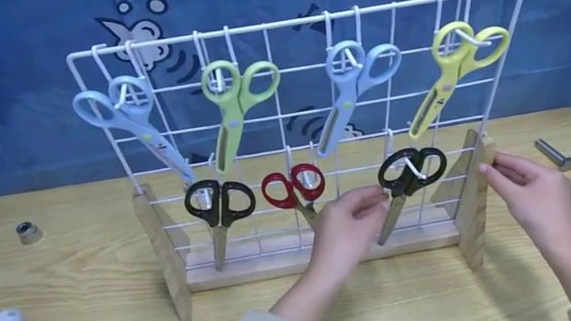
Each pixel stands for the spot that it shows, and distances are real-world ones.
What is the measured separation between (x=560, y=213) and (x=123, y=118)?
386 mm

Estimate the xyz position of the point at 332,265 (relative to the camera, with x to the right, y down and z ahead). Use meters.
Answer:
(0.043, 0.105, 0.426)

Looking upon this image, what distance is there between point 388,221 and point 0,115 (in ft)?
1.719

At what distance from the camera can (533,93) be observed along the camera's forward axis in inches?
28.15

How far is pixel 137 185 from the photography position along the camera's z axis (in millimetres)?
451

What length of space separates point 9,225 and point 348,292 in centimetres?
50.5

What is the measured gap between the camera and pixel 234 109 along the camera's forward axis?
37.0 cm

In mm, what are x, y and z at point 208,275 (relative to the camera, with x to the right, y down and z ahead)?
(-94, 155, 572)

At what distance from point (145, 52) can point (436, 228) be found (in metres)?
0.437

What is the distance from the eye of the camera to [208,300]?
0.576m

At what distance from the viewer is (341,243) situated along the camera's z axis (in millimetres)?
433

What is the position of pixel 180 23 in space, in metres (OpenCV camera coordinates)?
(-0.128, -0.186, 0.542)

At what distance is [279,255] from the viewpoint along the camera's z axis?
1.887 ft

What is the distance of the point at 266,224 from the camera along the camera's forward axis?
66.2 centimetres

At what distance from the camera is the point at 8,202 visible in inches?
28.36

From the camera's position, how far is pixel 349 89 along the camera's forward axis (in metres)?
0.372
